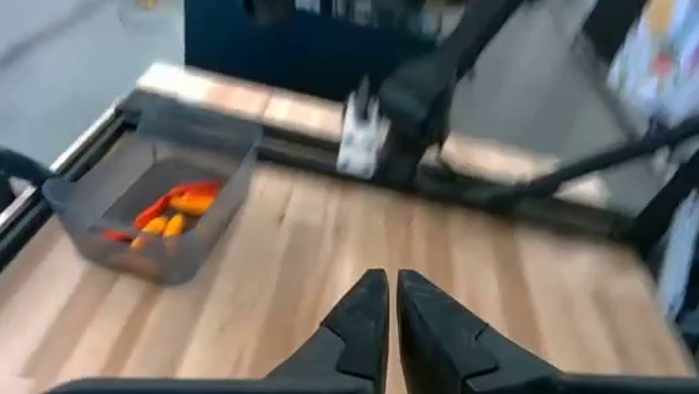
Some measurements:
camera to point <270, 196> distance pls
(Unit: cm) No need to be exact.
55 cm

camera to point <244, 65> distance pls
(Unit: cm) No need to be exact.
156 cm

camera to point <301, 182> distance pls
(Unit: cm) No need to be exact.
58 cm

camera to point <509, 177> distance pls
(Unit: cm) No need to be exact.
68 cm

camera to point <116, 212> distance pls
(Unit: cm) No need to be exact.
48 cm

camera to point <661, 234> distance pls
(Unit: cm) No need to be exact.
59 cm

